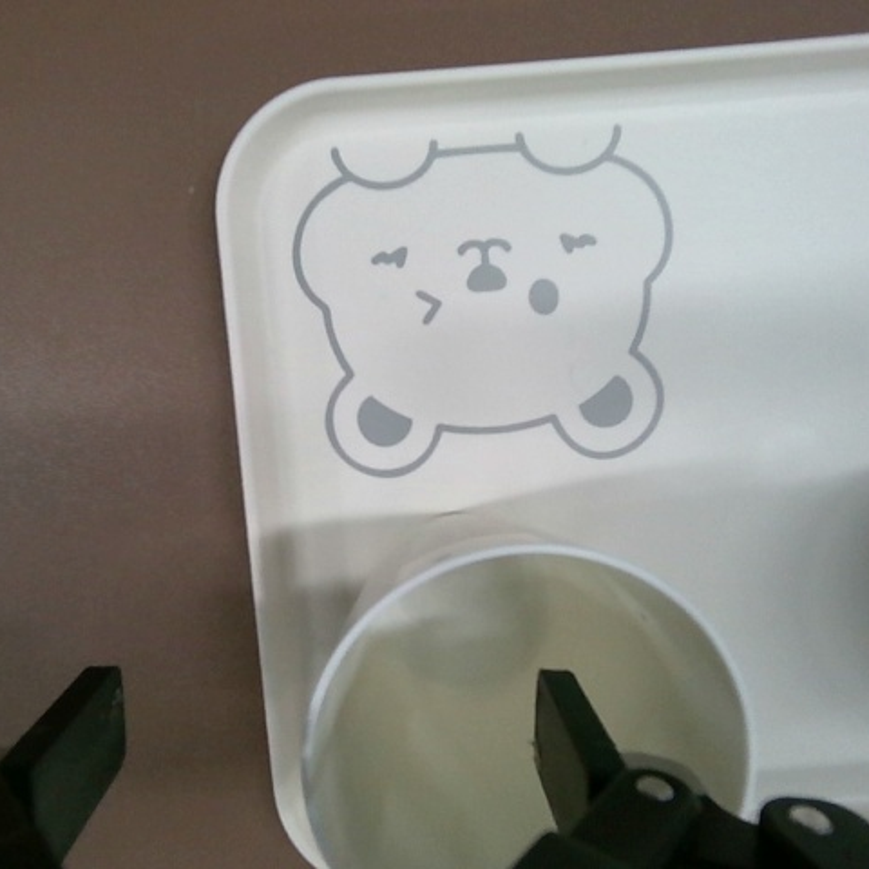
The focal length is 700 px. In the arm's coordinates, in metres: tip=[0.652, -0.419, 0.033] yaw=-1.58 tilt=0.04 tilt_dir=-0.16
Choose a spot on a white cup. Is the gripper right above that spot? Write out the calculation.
White cup: at (513, 726)
Spot straight below the gripper: (329, 707)
Error right in the image ≈ 0.049 m
Error up in the image ≈ -0.020 m
Image right, in the arm's axes = (cos(yaw), sin(yaw)) = (cos(-1.58), sin(-1.58)) = (-0.009, -1.000)
Image up, in the arm's axes = (-sin(yaw), cos(yaw)) = (1.000, -0.009)
Move = error right × image right + error up × image up = 0.049 × (-0.009, -1.000) + (-0.020) × (1.000, -0.009) = (-0.020, -0.049) m
New position = tip + move = (0.652, -0.419) + (-0.020, -0.049) = (0.632, -0.468) m
Distance to move = √((-0.020)² + (-0.049)²) = 0.053 m
Lined up (within 0.02 m)? 0.053 ≥ 0.02, so no
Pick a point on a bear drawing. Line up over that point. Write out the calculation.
Bear drawing: at (486, 299)
Spot straight below the gripper: (329, 707)
Error right in the image ≈ 0.043 m
Error up in the image ≈ 0.099 m
Image right, in the arm's axes = (cos(yaw), sin(yaw)) = (cos(-1.58), sin(-1.58)) = (-0.009, -1.000)
Image up, in the arm's axes = (-sin(yaw), cos(yaw)) = (1.000, -0.009)
Move = error right × image right + error up × image up = 0.043 × (-0.009, -1.000) + 0.099 × (1.000, -0.009) = (0.099, -0.044) m
New position = tip + move = (0.652, -0.419) + (0.099, -0.044) = (0.751, -0.463) m
Distance to move = √(0.099² + (-0.044)²) = 0.108 m
Lined up before the move (within 0.02 m)? 0.108 ≥ 0.02, so no
